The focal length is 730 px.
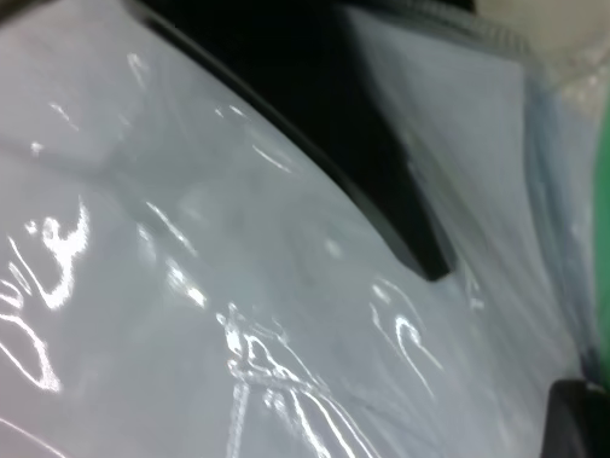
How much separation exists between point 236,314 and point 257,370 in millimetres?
19

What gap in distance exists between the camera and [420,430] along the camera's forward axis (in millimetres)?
216

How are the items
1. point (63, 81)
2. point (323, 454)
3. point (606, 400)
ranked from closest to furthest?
1. point (606, 400)
2. point (323, 454)
3. point (63, 81)

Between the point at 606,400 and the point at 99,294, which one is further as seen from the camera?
the point at 99,294

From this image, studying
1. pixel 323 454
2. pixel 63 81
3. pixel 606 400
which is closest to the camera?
pixel 606 400

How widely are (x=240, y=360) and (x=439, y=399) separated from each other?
62 mm

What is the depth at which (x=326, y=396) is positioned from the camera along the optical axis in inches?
8.77

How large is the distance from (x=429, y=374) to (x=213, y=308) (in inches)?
2.81

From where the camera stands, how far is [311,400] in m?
0.224

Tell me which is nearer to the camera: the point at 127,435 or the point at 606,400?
the point at 606,400

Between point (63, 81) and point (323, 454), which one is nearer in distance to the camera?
point (323, 454)

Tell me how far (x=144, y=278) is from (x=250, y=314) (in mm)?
38

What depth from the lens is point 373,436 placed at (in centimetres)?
21.7

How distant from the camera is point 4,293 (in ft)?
0.828

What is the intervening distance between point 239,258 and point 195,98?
58mm

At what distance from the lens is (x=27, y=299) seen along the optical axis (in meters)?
0.250

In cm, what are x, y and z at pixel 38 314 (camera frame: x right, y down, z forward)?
(-8.9, 2.9, 24.8)

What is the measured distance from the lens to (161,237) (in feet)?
0.805

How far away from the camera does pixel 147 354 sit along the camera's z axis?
0.781 ft

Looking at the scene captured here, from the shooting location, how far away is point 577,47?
226 millimetres

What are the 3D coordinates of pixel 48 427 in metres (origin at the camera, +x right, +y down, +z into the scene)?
(-0.083, 0.064, 0.240)

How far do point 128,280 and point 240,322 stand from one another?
4.1cm

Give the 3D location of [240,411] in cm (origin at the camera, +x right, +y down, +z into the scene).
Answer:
(-2.0, 5.7, 22.8)
